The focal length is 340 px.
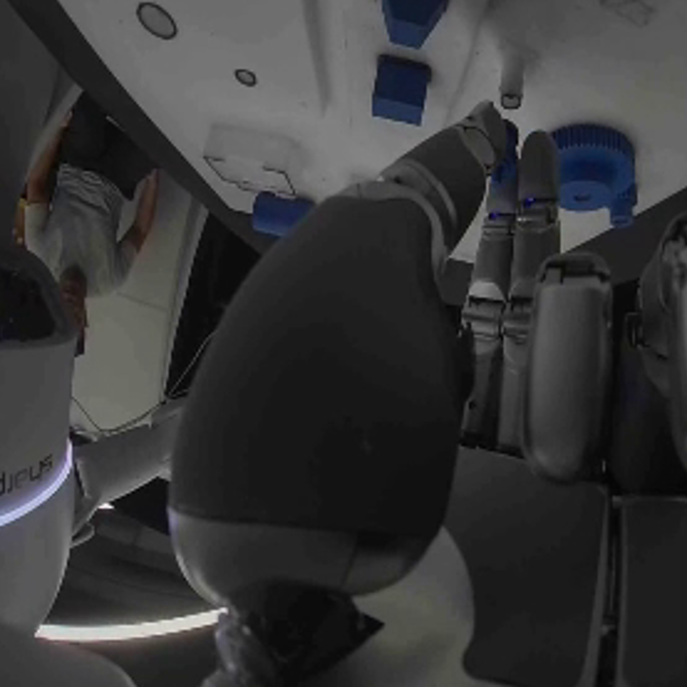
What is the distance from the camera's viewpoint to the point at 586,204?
151 mm

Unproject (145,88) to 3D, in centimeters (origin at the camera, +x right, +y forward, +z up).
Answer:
(-14.3, 18.7, 12.5)

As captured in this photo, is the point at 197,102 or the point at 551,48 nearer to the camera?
the point at 551,48

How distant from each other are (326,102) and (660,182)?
0.678ft

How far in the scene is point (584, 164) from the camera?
0.13 m

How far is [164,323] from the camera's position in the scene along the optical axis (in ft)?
5.77

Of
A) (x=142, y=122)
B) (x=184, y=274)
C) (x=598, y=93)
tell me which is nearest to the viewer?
(x=598, y=93)

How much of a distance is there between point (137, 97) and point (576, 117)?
11.46 inches

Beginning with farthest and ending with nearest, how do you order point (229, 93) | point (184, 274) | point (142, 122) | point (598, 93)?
point (184, 274), point (142, 122), point (229, 93), point (598, 93)

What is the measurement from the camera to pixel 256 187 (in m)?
0.28

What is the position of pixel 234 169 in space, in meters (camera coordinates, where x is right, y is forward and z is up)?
(-0.088, 0.245, 0.101)

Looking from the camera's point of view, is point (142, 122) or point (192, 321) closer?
point (142, 122)

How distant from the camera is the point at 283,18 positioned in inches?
4.35

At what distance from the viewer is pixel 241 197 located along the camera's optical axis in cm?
36.6

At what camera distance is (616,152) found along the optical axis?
0.378ft

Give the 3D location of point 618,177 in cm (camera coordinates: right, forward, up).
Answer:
(14.3, 12.9, 6.6)

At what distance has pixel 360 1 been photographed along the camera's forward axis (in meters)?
0.09

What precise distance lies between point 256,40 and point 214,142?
0.375 ft

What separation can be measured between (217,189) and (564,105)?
36.3 centimetres

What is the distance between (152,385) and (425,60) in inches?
80.85

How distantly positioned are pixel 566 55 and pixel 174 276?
1.90 meters

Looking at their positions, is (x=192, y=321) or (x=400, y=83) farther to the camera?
(x=192, y=321)

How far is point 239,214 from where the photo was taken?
476 mm
